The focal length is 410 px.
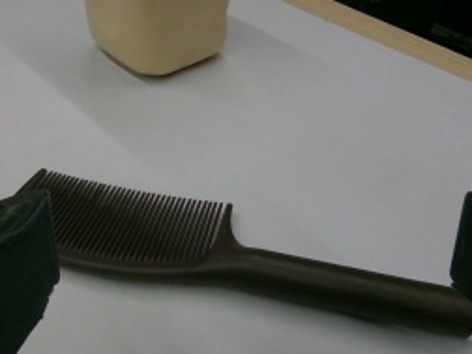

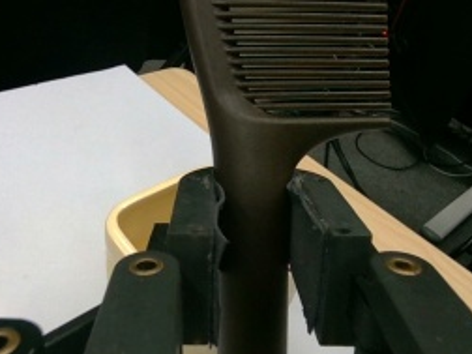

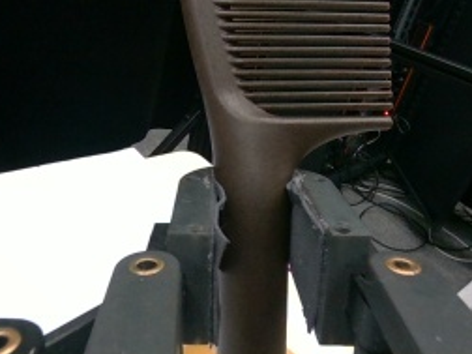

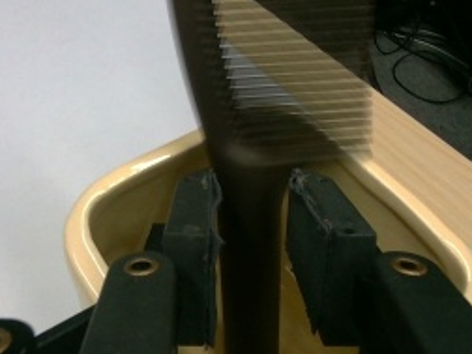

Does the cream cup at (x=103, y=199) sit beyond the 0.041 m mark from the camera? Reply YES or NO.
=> YES
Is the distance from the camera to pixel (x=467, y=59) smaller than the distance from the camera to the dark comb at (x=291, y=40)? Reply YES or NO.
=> NO
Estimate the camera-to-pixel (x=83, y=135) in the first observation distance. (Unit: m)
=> 0.236
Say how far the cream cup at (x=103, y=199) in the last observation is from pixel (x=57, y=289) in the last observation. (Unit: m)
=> 0.118
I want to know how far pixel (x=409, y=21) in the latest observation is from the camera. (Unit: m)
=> 1.769
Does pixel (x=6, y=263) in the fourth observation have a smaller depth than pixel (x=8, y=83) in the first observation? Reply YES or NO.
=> YES
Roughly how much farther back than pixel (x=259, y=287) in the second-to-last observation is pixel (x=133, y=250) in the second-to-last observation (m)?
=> 0.272
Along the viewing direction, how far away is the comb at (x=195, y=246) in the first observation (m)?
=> 0.178
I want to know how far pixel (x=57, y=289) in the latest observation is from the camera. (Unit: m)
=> 0.191
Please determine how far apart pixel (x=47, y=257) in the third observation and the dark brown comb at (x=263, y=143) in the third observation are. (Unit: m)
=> 0.307
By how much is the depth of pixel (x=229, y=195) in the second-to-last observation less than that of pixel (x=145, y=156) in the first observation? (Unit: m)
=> 0.134
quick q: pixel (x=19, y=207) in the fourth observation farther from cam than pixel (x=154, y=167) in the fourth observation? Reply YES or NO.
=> YES
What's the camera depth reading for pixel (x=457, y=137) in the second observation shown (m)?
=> 1.821
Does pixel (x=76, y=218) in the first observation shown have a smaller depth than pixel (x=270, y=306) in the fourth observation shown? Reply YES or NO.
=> NO
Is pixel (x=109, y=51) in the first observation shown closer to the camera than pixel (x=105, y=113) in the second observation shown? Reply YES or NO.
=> YES
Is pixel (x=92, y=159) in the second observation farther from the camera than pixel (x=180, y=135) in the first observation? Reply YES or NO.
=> YES
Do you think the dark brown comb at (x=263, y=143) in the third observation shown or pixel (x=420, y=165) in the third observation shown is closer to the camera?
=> dark brown comb at (x=263, y=143) in the third observation shown
